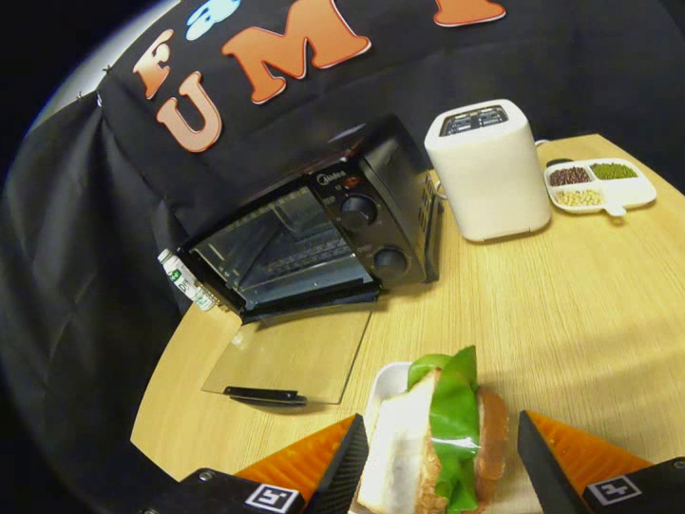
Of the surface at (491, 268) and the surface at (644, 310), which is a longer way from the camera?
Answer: the surface at (491, 268)
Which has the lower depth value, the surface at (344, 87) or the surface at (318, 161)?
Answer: the surface at (318, 161)
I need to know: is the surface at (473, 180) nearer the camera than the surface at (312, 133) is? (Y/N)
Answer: Y
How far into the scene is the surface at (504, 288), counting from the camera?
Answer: roughly 0.284 metres
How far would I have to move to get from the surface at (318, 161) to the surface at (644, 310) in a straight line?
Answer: roughly 0.336 metres
